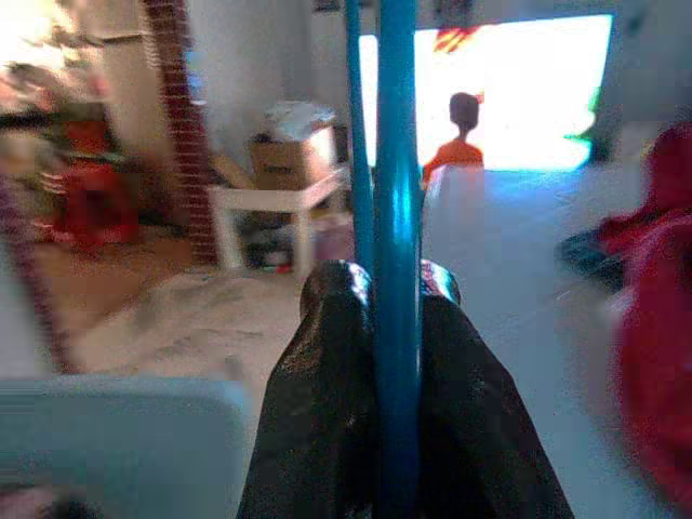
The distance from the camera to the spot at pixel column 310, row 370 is 62 mm.
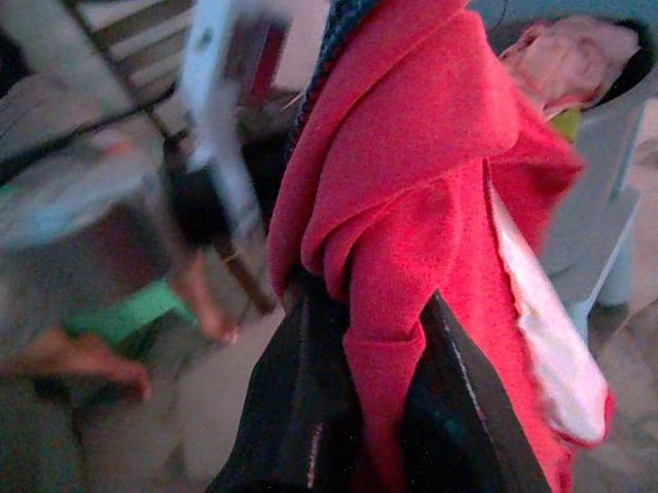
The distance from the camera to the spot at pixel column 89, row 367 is 951 mm.
